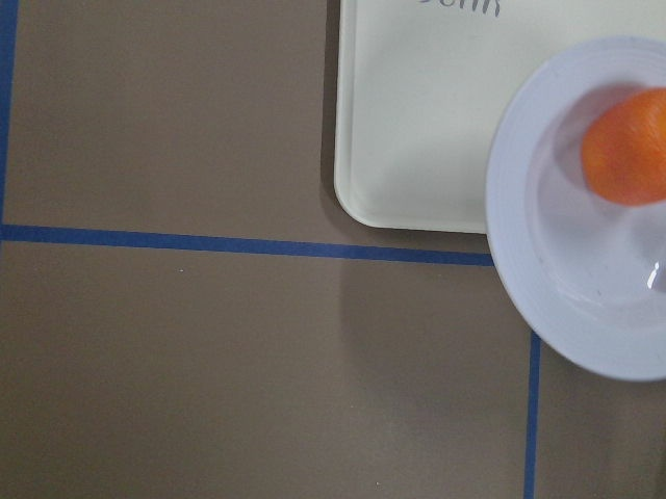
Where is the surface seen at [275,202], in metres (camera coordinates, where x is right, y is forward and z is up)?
(-0.042, 0.348, 0.036)

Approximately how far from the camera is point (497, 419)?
1.290 ft

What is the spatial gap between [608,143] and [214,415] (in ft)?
1.00

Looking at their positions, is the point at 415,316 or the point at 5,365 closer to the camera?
the point at 5,365

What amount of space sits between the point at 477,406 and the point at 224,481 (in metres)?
0.20

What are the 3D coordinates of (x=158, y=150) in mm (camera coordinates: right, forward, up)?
(-118, 326, 69)

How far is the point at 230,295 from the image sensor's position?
1.108ft

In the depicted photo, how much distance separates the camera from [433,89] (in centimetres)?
38.3

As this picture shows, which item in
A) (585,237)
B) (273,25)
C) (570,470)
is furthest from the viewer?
(570,470)

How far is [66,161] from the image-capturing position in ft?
1.02

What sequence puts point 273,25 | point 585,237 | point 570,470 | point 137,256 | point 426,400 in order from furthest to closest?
point 570,470
point 426,400
point 273,25
point 137,256
point 585,237

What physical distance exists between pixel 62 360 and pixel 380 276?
223 mm

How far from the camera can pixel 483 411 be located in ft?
1.28

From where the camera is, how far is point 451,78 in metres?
0.39

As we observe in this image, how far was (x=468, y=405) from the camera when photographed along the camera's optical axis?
0.39 metres

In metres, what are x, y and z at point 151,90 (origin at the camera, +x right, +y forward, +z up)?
(-0.122, 0.326, 0.109)

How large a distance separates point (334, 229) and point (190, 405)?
0.522 feet

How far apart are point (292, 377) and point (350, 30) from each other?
0.26 meters

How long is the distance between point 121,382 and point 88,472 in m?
0.06

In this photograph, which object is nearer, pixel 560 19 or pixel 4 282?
pixel 4 282

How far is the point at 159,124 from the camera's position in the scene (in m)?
0.33

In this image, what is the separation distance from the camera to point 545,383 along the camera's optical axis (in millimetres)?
407

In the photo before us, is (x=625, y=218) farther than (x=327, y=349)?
No
